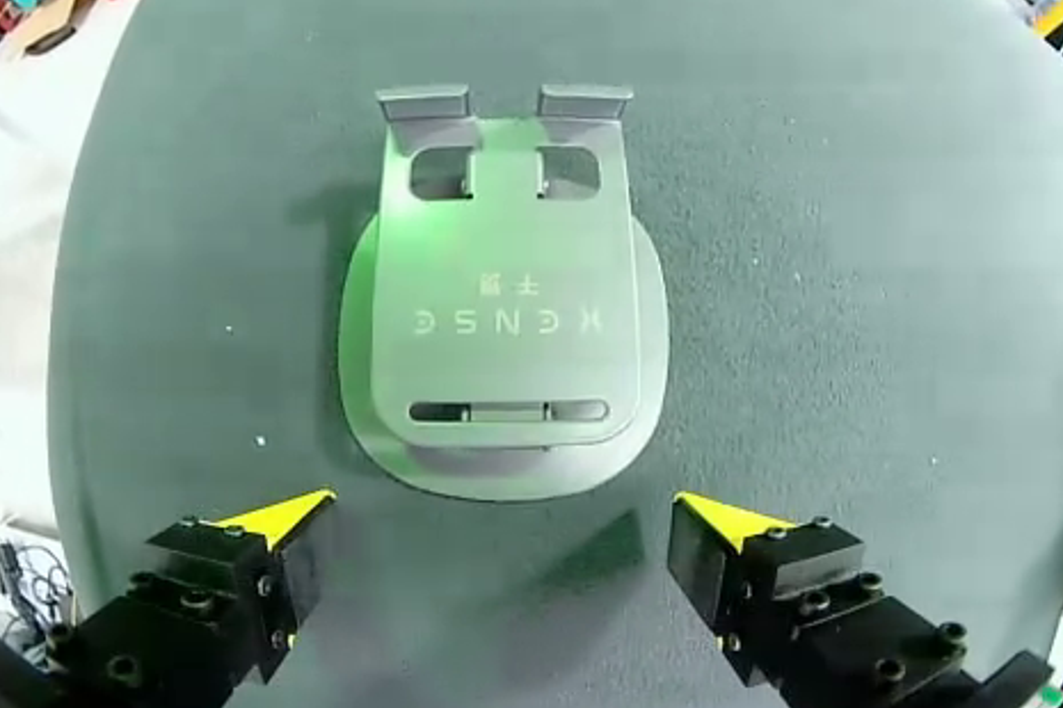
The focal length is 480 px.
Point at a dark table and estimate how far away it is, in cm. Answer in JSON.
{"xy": [872, 250], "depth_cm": 12.6}
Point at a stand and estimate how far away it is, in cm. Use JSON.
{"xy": [499, 307], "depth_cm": 10.3}
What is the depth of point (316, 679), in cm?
10.7
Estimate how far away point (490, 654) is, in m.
0.109
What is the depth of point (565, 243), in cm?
10.5
